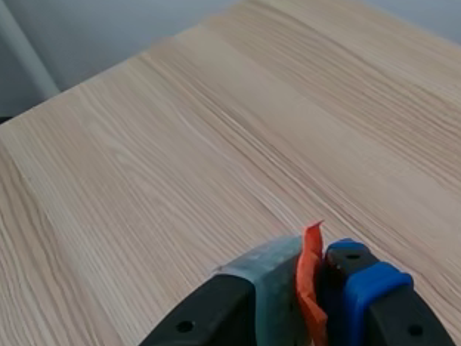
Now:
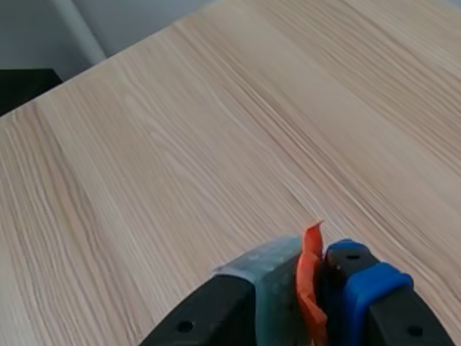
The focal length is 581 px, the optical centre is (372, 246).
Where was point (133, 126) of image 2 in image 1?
[97, 150]
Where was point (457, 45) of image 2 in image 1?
[423, 60]
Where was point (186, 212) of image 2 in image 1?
[154, 229]
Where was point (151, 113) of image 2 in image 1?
[115, 136]
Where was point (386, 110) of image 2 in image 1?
[356, 122]
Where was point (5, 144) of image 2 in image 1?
out of view
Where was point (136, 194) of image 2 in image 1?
[100, 215]
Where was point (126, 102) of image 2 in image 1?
[89, 128]
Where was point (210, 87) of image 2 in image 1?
[176, 110]
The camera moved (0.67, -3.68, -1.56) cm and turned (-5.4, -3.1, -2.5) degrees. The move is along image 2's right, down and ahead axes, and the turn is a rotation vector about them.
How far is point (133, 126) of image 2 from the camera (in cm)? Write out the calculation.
Same point in image 1: (97, 150)
Lens distortion: small
Without the rotation = (97, 150) rotated by (5.4, 3.1, 2.5) degrees = (135, 84)
Shift in y = 84 - 126 = -42 px
Pixels from centre = 84 - 246 = -162 px
Depth = (focal length · move down - pixels from centre · move ahead) / shift = (581 · (-3.68) - (-162) · (-1.56)) / (-42) = (-2138.08 - 252.72) / (-42) = -2390.8 / (-42) = 56.9 cm
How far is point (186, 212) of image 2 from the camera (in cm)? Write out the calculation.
Same point in image 1: (154, 229)
Lens distortion: small
Without the rotation = (154, 229) rotated by (5.4, 3.1, 2.5) degrees = (190, 166)
Shift in y = 166 - 212 = -46 px
Pixels from centre = 166 - 246 = -80 px
Depth = (focal length · move down - pixels from centre · move ahead) / shift = (581 · (-3.68) - (-80) · (-1.56)) / (-46) = (-2138.08 - 124.8) / (-46) = -2262.88 / (-46) = 49.2 cm
